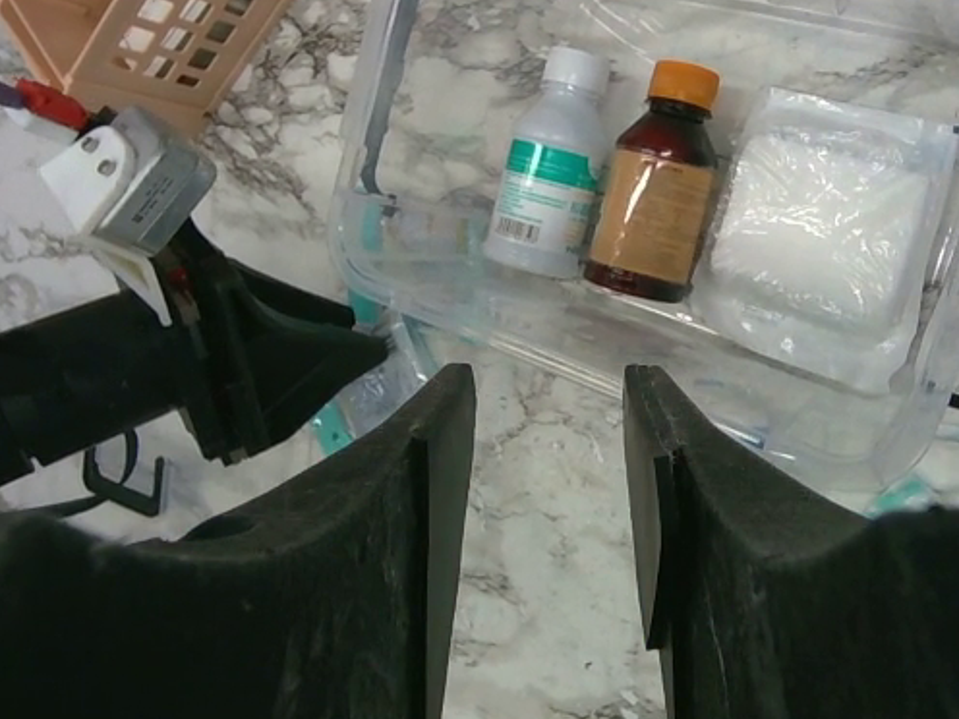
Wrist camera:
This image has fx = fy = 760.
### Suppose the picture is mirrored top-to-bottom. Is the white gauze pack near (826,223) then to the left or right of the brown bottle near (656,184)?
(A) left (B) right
B

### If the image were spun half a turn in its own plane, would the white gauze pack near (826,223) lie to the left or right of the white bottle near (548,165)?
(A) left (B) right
A

